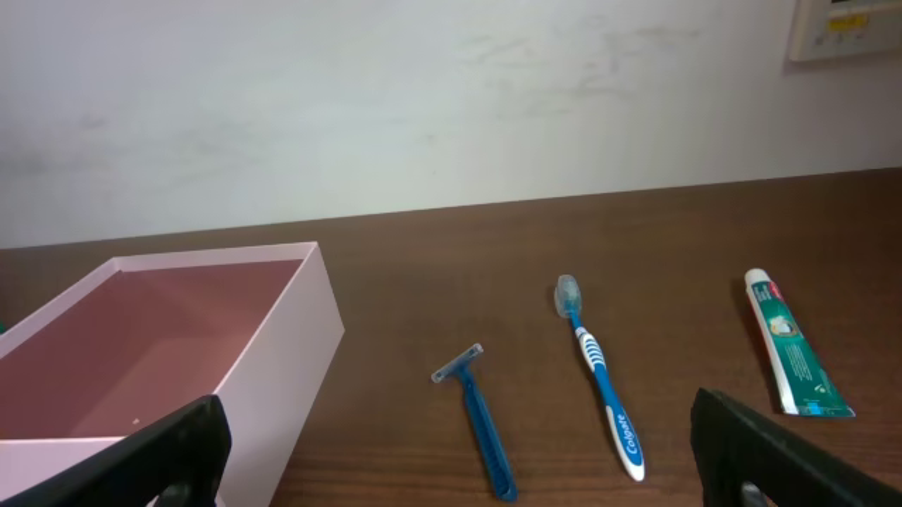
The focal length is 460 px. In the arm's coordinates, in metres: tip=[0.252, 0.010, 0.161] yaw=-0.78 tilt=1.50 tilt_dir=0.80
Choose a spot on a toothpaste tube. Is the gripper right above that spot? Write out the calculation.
Toothpaste tube: pixel (809, 395)
Where the gripper would land: below the picture
Gap right in the picture: about 0.202 m
Gap up in the picture: about 0.136 m
Picture right, in the arm's axes = (cos(yaw), sin(yaw)) = (cos(-0.78), sin(-0.78)) = (0.711, -0.703)
Picture up, in the arm's axes = (-sin(yaw), cos(yaw)) = (0.703, 0.711)
Move = gap right * picture right + gap up * picture up = 0.202 * (0.711, -0.703) + 0.136 * (0.703, 0.711) = (0.239, -0.045) m
New position = tip + move = (0.252, 0.010) + (0.239, -0.045) = (0.491, -0.035) m
Distance to move = sqrt(0.239^2 + (-0.045)^2) = 0.243 m
Lined up (within 0.02 m)? 0.243 >= 0.02, so no
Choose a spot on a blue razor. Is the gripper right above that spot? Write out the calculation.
Blue razor: pixel (455, 368)
Where the gripper would land: below the picture
Gap right in the picture: about -0.016 m
Gap up in the picture: about 0.195 m
Picture right, in the arm's axes = (cos(yaw), sin(yaw)) = (cos(-0.78), sin(-0.78)) = (0.711, -0.703)
Picture up, in the arm's axes = (-sin(yaw), cos(yaw)) = (0.703, 0.711)
Move = gap right * picture right + gap up * picture up = -0.016 * (0.711, -0.703) + 0.195 * (0.703, 0.711) = (0.126, 0.150) m
New position = tip + move = (0.252, 0.010) + (0.126, 0.150) = (0.378, 0.160) m
Distance to move = sqrt(0.126^2 + 0.150^2) = 0.196 m
Lined up (within 0.02 m)? 0.196 >= 0.02, so no
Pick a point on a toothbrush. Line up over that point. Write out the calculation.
Toothbrush: pixel (568, 297)
Where the gripper would land: below the picture
Gap right in the picture: about 0.081 m
Gap up in the picture: about 0.255 m
Picture right, in the arm's axes = (cos(yaw), sin(yaw)) = (cos(-0.78), sin(-0.78)) = (0.711, -0.703)
Picture up, in the arm's axes = (-sin(yaw), cos(yaw)) = (0.703, 0.711)
Move = gap right * picture right + gap up * picture up = 0.081 * (0.711, -0.703) + 0.255 * (0.703, 0.711) = (0.237, 0.124) m
New position = tip + move = (0.252, 0.010) + (0.237, 0.124) = (0.489, 0.134) m
Distance to move = sqrt(0.237^2 + 0.124^2) = 0.267 m
Lined up already (within 0.02 m)? 0.267 >= 0.02, so no
